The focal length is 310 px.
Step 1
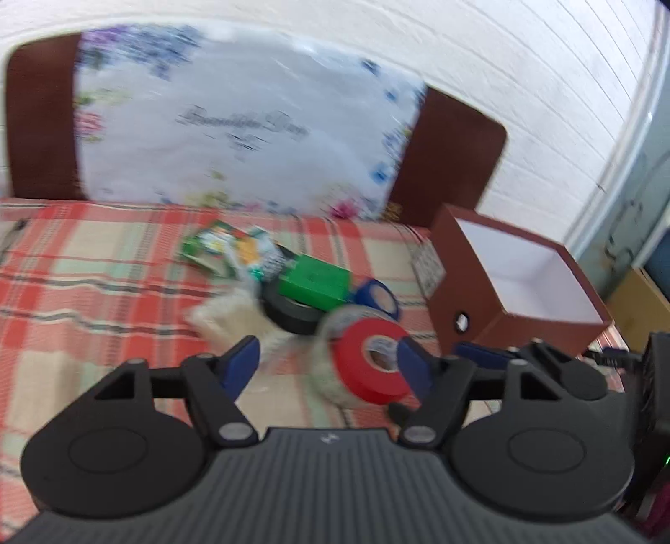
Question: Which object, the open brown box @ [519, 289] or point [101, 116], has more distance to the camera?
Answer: The open brown box @ [519, 289]

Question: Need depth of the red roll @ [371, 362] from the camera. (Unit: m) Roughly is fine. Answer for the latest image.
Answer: Approximately 0.21 metres

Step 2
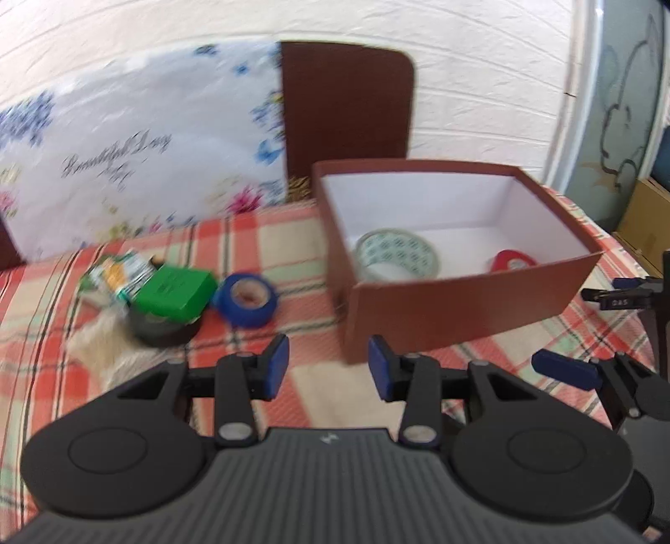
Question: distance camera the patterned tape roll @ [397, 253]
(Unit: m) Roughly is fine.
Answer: Approximately 0.34 metres

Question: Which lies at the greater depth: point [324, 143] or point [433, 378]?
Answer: Point [324, 143]

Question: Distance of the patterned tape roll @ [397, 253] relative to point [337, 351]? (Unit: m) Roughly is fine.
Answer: Approximately 0.13 metres

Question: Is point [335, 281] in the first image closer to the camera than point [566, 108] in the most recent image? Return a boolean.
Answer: True

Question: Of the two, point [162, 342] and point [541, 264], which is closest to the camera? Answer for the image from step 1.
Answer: Point [162, 342]

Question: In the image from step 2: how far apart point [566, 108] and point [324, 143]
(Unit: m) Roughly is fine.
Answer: Approximately 0.63 metres

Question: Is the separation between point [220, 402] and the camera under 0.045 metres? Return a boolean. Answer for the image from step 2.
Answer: False

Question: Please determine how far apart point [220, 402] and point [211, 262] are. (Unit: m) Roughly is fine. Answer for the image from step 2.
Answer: Approximately 0.30 metres

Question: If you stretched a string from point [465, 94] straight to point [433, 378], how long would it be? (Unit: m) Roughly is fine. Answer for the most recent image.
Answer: Approximately 0.55 metres

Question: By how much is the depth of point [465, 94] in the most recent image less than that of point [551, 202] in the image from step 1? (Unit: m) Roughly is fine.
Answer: 0.16 metres

